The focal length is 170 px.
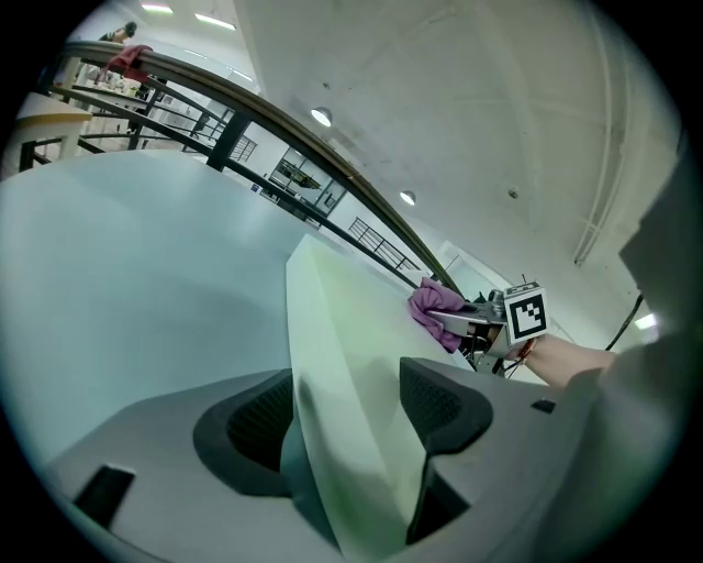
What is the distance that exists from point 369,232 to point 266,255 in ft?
20.338

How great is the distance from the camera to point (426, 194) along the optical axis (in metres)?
4.045

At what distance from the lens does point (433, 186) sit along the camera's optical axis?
3.617 metres

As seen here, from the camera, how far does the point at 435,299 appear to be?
0.251 m

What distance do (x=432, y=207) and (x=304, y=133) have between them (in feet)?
16.090

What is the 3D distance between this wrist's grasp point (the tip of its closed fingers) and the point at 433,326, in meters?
0.197

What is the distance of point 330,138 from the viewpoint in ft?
14.167

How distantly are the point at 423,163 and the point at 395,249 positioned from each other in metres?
2.738

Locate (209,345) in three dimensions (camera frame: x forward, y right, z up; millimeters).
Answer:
(90, -97, -45)

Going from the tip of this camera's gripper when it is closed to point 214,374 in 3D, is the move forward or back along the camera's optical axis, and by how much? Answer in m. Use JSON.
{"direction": "back", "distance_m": 0.030}

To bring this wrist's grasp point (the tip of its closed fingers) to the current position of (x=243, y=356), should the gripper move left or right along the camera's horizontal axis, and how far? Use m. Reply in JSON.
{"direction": "left", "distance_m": 0.087}

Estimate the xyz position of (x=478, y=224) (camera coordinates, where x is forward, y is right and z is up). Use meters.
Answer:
(3.418, 3.182, 1.406)

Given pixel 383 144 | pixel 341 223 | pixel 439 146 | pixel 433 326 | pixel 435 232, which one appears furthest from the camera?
pixel 341 223

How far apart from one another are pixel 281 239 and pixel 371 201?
494 mm

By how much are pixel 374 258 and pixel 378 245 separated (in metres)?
5.021

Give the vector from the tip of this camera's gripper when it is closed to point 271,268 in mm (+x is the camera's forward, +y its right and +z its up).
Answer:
(106, -115, 71)

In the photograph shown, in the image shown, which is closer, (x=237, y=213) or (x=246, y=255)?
(x=246, y=255)

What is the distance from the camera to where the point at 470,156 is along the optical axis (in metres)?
2.202

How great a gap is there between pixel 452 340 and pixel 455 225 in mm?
5050

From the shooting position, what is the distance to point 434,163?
9.755 feet

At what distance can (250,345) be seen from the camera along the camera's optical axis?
116mm

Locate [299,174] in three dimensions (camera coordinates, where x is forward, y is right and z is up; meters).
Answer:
(5.605, -1.948, 4.119)

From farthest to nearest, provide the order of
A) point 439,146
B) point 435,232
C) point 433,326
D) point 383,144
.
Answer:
point 435,232, point 383,144, point 439,146, point 433,326

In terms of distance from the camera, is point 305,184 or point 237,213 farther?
point 305,184

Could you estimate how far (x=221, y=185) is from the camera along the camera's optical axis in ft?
0.994

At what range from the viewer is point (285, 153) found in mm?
4838

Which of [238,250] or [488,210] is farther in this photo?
[488,210]
